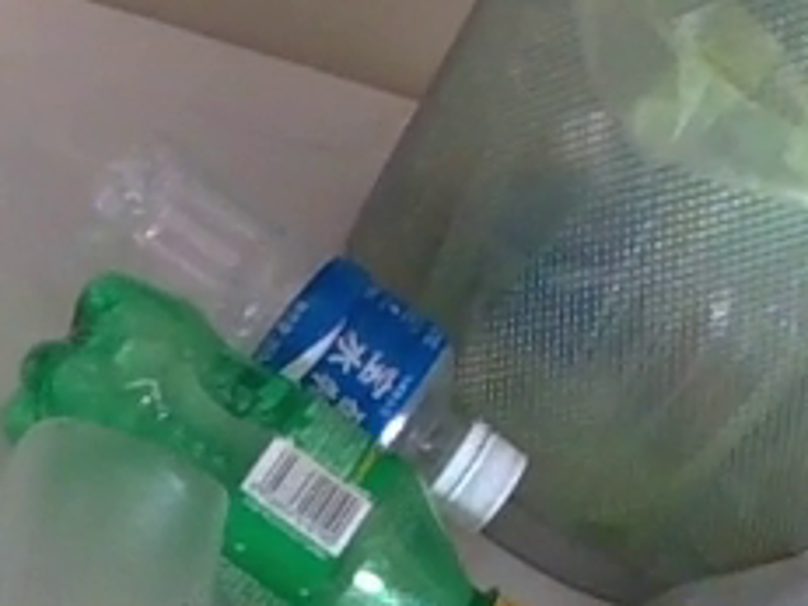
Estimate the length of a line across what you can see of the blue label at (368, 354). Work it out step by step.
Real size ~ 4.8 cm
Edge pixels: (291, 302), (425, 392)
Size in the image = sqrt((425 - 291)**2 + (392 - 302)**2) = 161 px
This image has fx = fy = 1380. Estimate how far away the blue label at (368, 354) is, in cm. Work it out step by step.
Distance = focal length * real size / size in the image = 1380 * 4.8 / 161 = 41.1 cm
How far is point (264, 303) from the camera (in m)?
0.417
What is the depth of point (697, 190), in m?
0.386
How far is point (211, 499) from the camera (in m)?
0.342
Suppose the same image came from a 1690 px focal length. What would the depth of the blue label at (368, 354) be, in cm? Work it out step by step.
Distance = focal length * real size / size in the image = 1690 * 4.8 / 161 = 50.4 cm
